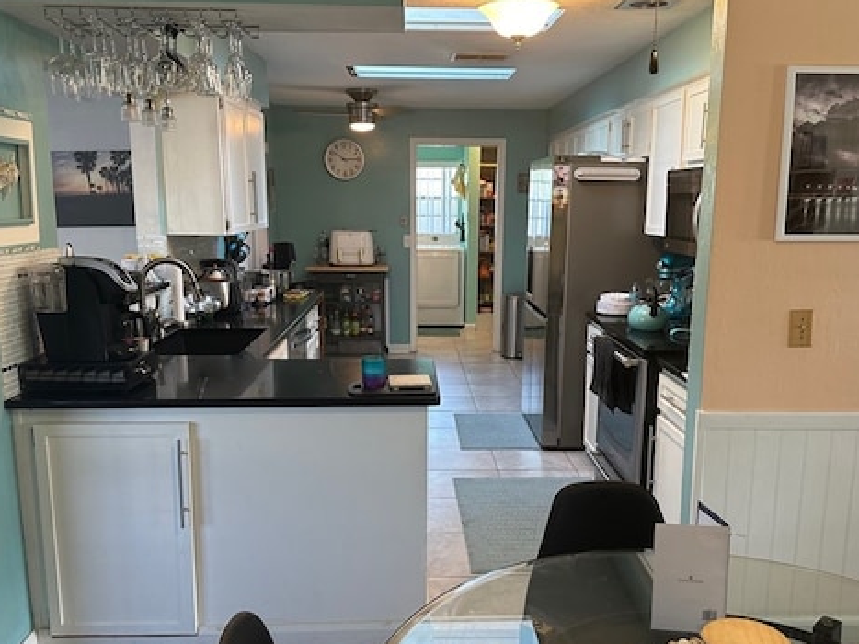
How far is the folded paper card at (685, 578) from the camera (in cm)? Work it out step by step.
Endpoints: (690, 524), (690, 633)
Actual size ~ 22.6 cm
Size in the image = 633 - 524 = 109 px
Focal length ~ 770 px
Distance from the camera = focal length * actual size / size in the image = 770 * 22.6 / 109 = 159.7 cm
